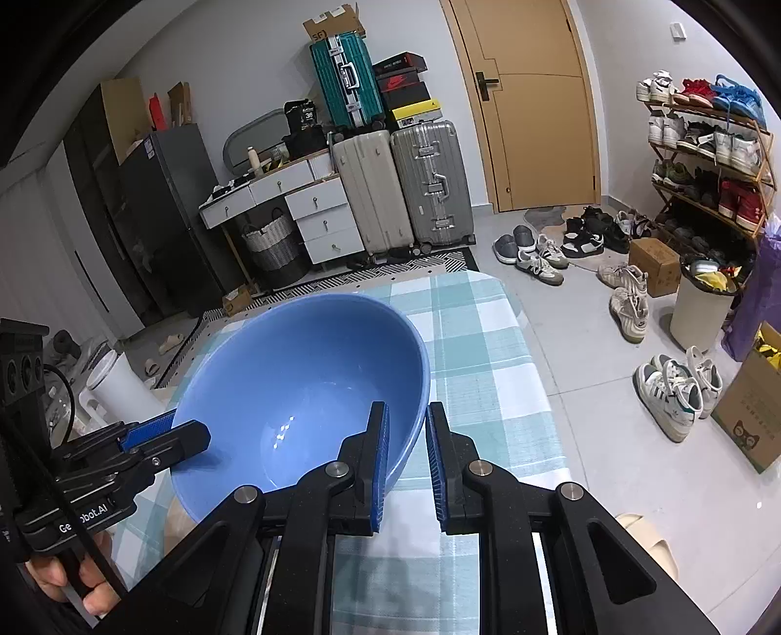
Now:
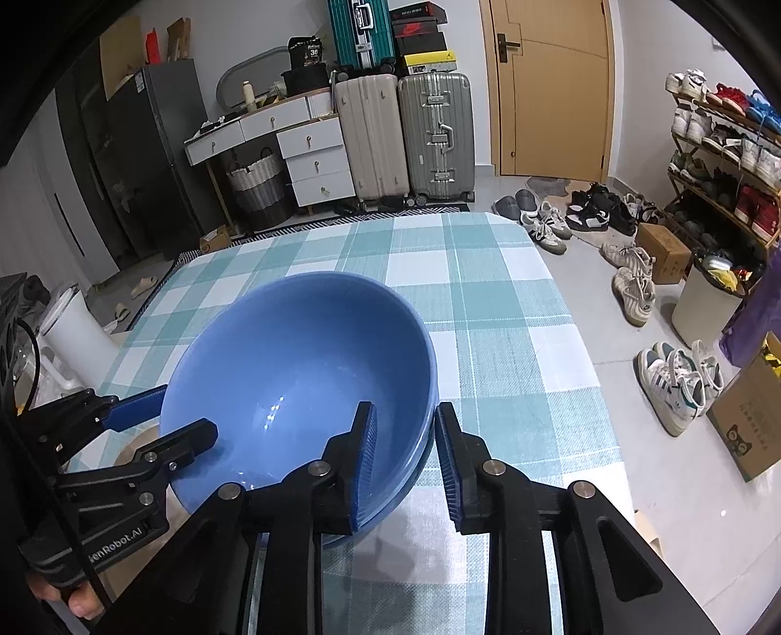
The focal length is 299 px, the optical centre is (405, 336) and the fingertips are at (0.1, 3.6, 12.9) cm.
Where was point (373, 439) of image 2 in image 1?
[387, 440]
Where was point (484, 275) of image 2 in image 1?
[461, 331]
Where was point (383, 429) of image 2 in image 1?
[393, 434]
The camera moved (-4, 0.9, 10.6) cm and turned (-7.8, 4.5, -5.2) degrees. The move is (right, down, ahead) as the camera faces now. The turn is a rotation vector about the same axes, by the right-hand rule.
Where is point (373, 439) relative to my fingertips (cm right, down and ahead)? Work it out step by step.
Same point in image 1: (387, 440)
Lens distortion: too large to triangulate
Estimated depth ≈ 11.6 cm
Right of the camera ≈ -1.3 cm
Down from the camera ≈ 4.2 cm
Offset = (right, down, depth) − fingertips = (-1.3, 4.2, 11.6) − (0.1, 3.6, 12.9) = (-1.4, 0.6, -1.3) cm
Is that point where the fingertips would close? yes
